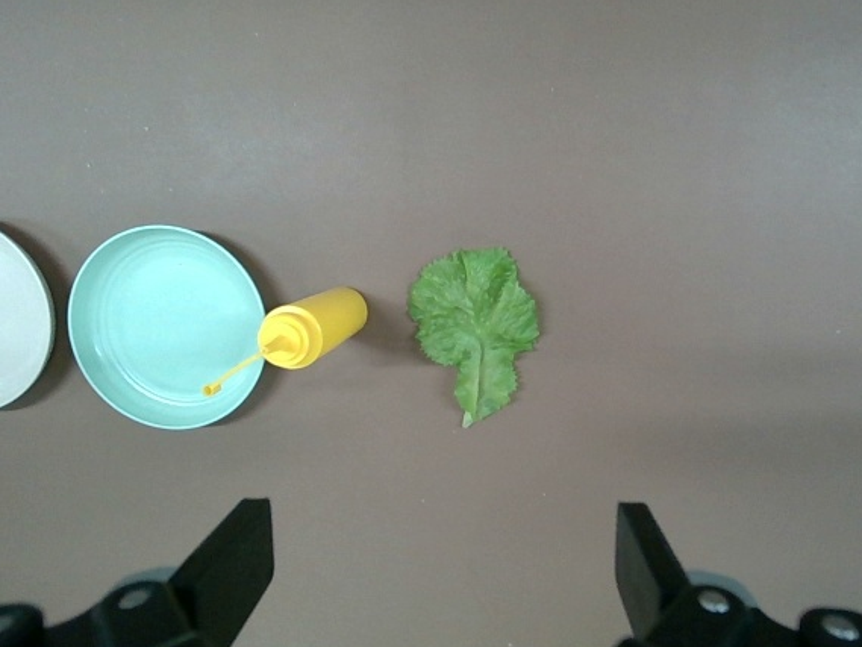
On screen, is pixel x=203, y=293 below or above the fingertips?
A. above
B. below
A.
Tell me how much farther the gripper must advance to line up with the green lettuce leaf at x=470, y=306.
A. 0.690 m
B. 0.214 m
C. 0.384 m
C.
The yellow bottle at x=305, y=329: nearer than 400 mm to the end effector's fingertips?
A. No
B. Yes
B.
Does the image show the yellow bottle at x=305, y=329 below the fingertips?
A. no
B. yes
A.
